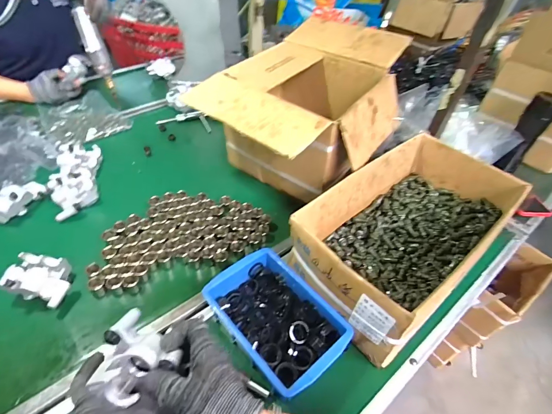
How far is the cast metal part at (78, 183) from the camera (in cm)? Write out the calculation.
Endpoints: (68, 144), (61, 221)
True size ~ 16.3 cm
Size in the image = sqrt((68 - 61)**2 + (221 - 144)**2) = 77 px
Focal length ~ 320 px
Distance from the camera = focal length * true size / size in the image = 320 * 16.3 / 77 = 67.7 cm
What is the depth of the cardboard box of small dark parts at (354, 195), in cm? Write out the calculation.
Endpoints: (529, 183), (372, 364)
True size ~ 42.2 cm
Size in the image = sqrt((529 - 372)**2 + (364 - 183)**2) = 240 px
Distance from the camera = focal length * true size / size in the image = 320 * 42.2 / 240 = 56.3 cm
